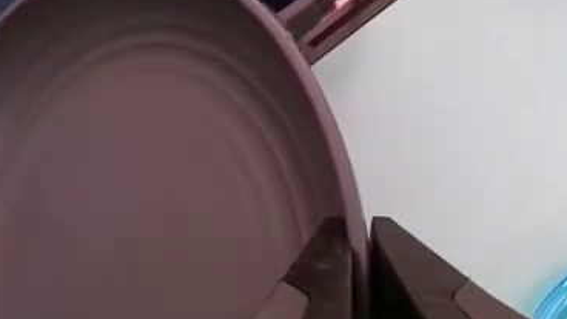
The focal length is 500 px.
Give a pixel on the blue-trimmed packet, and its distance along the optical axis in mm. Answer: not in this picture
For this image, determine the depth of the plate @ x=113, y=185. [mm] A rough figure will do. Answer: 147
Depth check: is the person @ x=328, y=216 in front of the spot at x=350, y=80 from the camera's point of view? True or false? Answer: not visible
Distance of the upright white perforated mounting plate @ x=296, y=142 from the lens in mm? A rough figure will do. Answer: no upright white perforated mounting plate in view
